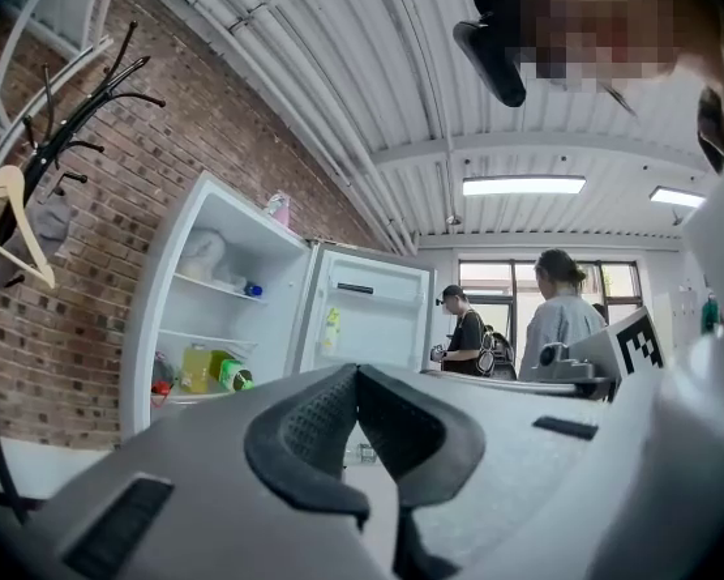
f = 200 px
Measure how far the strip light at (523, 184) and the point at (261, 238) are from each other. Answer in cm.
203cm.

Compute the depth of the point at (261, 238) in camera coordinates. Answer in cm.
66cm.

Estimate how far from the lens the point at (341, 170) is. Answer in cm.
161cm.

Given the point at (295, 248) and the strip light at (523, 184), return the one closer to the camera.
The point at (295, 248).

